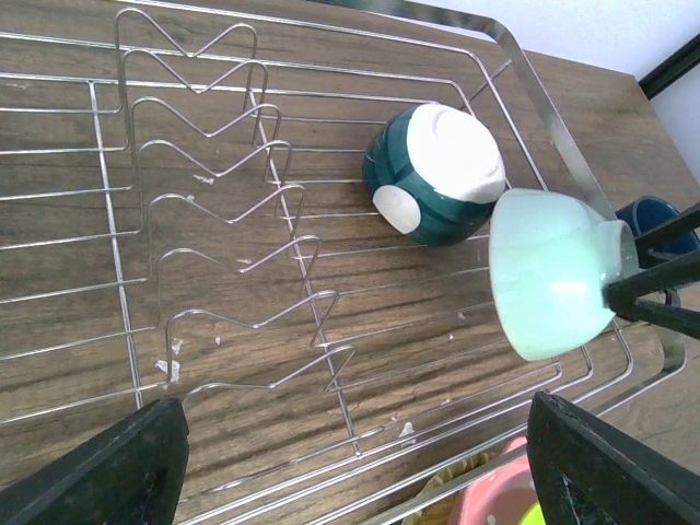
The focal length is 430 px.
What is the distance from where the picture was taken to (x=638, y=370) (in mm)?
422

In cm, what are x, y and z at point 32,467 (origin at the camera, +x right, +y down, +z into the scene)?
(-16.1, 10.0, 21.2)

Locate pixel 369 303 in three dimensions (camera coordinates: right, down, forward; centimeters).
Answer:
(1.1, 2.9, 32.9)

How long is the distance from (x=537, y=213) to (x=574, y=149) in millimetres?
108

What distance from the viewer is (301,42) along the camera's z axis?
0.42 meters

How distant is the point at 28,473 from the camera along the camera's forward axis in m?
0.21

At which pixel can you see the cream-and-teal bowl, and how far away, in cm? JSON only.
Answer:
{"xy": [432, 170], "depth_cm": 30.2}

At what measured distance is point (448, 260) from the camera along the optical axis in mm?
380

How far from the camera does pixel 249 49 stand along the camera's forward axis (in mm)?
391

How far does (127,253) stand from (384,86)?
0.30 metres

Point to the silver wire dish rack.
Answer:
(544, 100)

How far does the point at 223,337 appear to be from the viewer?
27.5 centimetres

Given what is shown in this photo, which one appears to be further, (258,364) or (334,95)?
(334,95)

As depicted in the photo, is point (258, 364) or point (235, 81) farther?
point (235, 81)

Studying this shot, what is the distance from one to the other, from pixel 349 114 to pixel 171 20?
0.17 meters

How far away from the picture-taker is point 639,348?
1.433 feet

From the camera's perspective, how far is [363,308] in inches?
12.82

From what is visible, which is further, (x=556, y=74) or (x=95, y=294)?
(x=556, y=74)

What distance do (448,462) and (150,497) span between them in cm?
25.9
